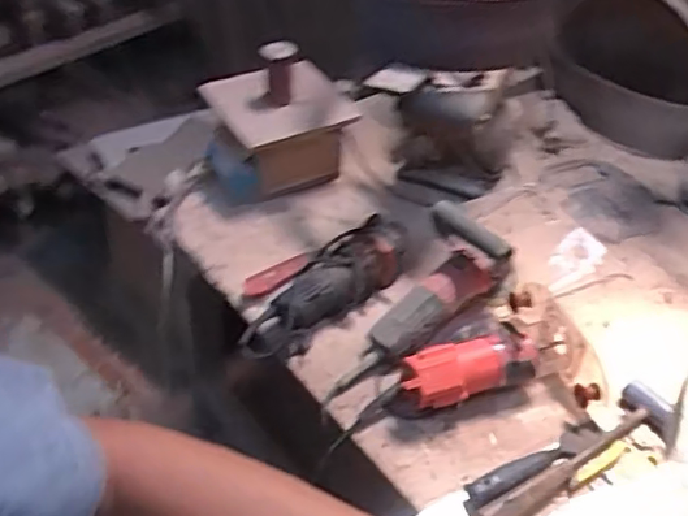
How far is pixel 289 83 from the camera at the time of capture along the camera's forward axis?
1191mm

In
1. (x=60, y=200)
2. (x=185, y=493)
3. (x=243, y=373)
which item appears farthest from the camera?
(x=60, y=200)

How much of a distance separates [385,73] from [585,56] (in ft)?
1.82

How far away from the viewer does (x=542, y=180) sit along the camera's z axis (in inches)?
49.75

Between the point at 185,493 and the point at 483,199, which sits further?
the point at 483,199

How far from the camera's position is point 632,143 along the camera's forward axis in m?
1.34

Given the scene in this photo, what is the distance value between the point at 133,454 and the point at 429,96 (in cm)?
70.0

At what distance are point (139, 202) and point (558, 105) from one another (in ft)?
3.16

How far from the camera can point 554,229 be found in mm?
1170

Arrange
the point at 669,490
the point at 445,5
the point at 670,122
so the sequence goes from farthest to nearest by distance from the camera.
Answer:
the point at 670,122 > the point at 445,5 > the point at 669,490

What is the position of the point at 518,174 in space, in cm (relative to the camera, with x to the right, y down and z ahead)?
(30.6, -14.5, 126.5)

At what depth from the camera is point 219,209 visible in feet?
3.96

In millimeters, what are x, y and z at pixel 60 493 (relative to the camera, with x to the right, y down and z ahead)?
(-138, 115, 358)

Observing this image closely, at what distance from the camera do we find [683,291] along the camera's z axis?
108.7 cm

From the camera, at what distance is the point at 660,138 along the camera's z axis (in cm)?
131.9

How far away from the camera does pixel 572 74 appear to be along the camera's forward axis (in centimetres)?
134.6

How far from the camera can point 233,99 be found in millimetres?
1175

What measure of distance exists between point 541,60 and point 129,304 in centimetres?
107.8

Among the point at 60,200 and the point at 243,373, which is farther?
the point at 60,200

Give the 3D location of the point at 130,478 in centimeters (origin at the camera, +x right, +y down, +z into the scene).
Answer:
(-11.8, 12.3, 40.7)

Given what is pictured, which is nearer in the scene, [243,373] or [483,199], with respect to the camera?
[483,199]

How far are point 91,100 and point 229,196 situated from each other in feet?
3.46

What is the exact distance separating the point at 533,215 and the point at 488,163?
0.12 m
